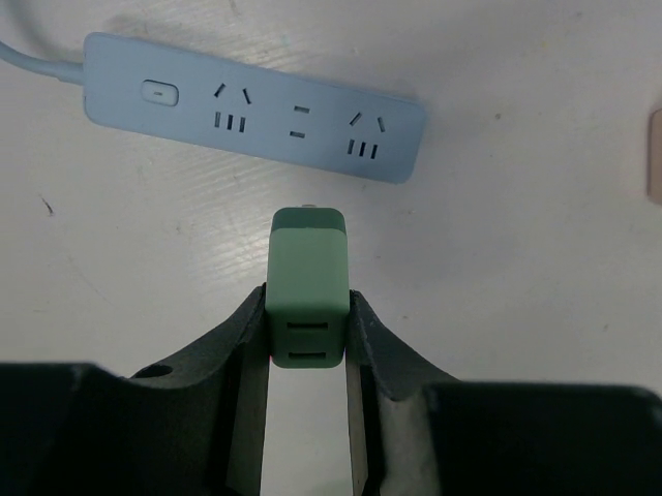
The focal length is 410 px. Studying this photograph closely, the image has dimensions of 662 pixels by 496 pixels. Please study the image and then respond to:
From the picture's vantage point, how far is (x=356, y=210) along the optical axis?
25.5cm

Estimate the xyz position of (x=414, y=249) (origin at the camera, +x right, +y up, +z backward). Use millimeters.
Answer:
(56, 1, -266)

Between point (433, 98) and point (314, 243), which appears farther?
point (433, 98)

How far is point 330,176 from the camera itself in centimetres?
24.6

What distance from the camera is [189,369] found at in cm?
7.7

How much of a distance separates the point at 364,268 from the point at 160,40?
0.178 m

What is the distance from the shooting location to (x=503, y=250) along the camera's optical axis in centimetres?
26.8

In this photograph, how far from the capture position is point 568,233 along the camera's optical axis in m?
0.265

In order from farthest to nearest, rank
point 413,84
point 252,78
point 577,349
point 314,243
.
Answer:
point 577,349 > point 413,84 > point 252,78 > point 314,243

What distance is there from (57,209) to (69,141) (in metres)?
0.045

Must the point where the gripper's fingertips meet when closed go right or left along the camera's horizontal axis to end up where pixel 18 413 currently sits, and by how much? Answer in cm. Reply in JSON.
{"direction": "left", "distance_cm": 1.9}

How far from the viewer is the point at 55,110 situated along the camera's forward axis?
0.746 ft

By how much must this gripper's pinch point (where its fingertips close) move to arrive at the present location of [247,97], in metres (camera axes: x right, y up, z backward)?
(-0.035, 0.095, -0.055)

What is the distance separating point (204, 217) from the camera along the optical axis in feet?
0.833

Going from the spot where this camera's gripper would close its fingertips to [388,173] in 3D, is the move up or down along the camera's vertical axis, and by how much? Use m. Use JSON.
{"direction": "up", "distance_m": 0.060}

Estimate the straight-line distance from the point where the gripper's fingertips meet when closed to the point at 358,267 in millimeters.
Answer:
123

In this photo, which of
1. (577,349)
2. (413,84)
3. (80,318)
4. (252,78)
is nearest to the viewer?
(252,78)

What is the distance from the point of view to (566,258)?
27.2 cm

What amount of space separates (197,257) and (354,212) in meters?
0.106

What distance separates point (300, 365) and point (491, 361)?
26.1cm

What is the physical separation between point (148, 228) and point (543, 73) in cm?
25.3

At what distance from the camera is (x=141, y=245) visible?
0.259m

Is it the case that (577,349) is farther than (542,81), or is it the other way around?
(577,349)

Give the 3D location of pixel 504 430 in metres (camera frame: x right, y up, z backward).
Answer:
(0.013, -0.014, -0.031)

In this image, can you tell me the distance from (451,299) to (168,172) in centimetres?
20.3

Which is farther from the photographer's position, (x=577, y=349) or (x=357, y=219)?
(x=577, y=349)

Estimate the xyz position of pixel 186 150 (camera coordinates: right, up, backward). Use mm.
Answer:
(-84, 59, -238)
